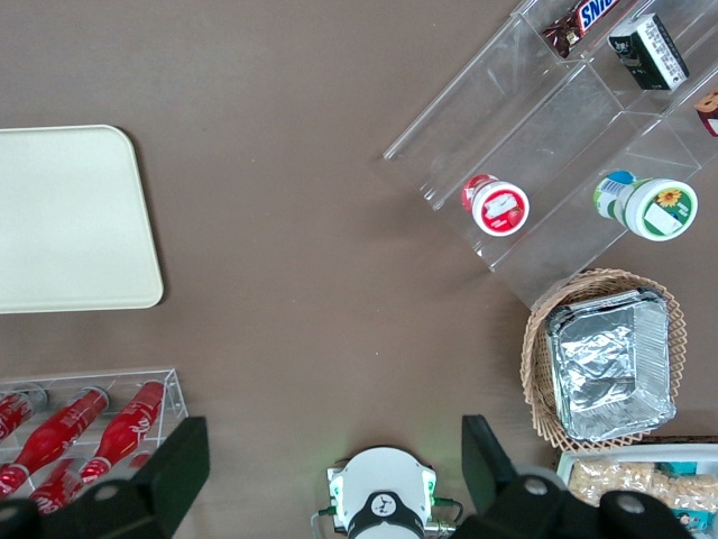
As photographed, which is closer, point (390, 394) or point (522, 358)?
point (522, 358)

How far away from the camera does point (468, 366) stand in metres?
0.698

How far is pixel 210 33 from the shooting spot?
541mm

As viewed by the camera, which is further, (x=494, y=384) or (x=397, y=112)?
(x=494, y=384)

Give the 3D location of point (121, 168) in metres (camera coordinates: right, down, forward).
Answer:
(-0.321, -0.128, 0.589)

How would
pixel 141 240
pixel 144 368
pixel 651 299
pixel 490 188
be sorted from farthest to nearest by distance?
pixel 144 368 > pixel 141 240 > pixel 651 299 > pixel 490 188

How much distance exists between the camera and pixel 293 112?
57.2 cm

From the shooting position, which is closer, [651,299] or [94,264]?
[651,299]

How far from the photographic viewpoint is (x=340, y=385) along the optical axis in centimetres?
70.8

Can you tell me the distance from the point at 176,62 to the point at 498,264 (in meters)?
0.489

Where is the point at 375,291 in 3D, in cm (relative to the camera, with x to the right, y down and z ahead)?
(1.4, 3.7, 65.2)

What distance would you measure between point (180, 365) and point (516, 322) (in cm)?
52.3

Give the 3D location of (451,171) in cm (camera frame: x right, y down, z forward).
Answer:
(11.5, -12.7, 59.7)

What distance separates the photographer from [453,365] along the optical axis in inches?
27.47

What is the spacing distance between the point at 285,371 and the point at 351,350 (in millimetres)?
110

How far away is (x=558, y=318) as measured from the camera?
58.3 centimetres

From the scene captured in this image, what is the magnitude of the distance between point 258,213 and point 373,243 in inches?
6.43

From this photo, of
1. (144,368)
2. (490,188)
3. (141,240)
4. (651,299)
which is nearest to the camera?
(490,188)

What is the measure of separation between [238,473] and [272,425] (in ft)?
0.391

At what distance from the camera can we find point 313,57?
551mm

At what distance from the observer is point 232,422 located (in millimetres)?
731

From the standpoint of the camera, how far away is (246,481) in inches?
30.48

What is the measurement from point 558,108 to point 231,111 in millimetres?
416
